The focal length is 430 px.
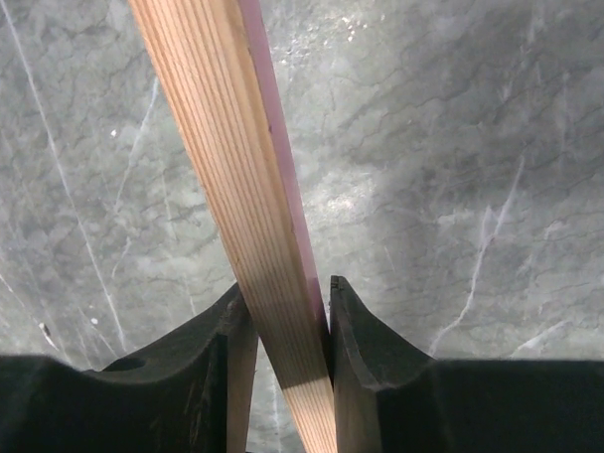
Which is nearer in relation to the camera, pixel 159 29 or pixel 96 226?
pixel 159 29

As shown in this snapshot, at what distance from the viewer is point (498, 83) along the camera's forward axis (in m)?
0.137

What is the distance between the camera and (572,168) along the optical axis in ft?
0.458

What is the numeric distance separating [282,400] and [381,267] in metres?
0.136

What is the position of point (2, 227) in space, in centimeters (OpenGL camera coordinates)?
(-21.6, -0.1, -31.2)

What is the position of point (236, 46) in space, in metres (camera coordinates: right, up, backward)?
(-0.011, 0.030, -0.071)

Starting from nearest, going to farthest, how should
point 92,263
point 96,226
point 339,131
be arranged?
point 339,131, point 96,226, point 92,263

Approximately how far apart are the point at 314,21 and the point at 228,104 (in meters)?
0.091

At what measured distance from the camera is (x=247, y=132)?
7.8 centimetres

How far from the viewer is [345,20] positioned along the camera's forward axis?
0.146m

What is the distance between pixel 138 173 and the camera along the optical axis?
22.5cm

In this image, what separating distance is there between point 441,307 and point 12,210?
28.2 cm

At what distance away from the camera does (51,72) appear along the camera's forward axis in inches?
8.42

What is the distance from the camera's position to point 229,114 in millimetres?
77

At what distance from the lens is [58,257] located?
0.302 meters

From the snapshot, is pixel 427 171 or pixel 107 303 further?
pixel 107 303

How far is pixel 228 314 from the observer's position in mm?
103

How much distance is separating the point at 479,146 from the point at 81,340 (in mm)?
338

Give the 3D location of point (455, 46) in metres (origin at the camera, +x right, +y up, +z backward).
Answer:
(0.049, 0.057, -0.136)

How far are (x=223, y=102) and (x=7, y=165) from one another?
0.258 metres

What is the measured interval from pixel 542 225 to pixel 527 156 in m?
0.027

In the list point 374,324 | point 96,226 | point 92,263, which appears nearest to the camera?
point 374,324

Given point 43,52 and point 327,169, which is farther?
point 43,52
